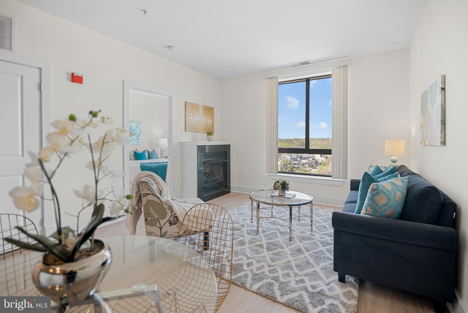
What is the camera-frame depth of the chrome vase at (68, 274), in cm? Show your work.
Edges: (34, 285), (112, 254)
Real span parallel to the image plane ≈ 23.4 cm
Span in the image = sqrt((112 - 34)^2 + (285 - 254)^2) = 84 px
Focal length ≈ 210 px
Depth = focal length * real span / span in the image = 210 * 23.4 / 84 = 58.5 cm
